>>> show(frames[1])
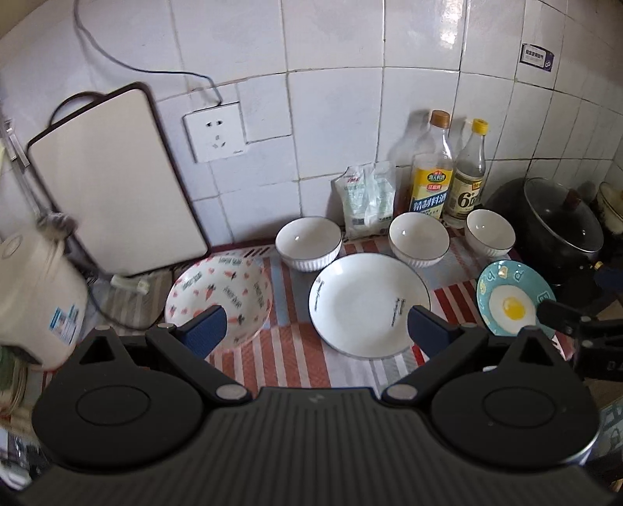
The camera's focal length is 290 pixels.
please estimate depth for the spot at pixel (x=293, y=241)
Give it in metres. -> 0.545
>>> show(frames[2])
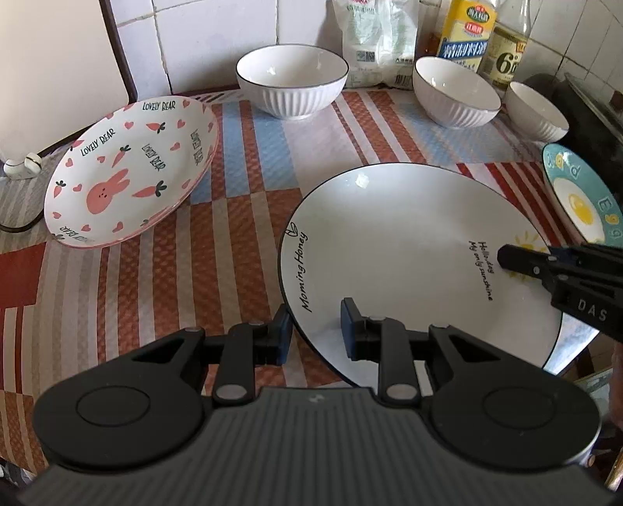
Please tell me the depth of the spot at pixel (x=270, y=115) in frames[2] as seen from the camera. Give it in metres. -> 0.303
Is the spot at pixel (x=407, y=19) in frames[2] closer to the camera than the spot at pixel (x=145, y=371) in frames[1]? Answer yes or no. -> no
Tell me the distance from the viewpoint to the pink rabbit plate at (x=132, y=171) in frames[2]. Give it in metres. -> 0.246
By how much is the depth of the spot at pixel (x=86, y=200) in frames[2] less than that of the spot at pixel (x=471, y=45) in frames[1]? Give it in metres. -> 0.136
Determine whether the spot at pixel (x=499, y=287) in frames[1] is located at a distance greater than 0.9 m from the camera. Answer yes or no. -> no
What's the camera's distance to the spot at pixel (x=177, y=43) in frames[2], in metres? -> 0.270
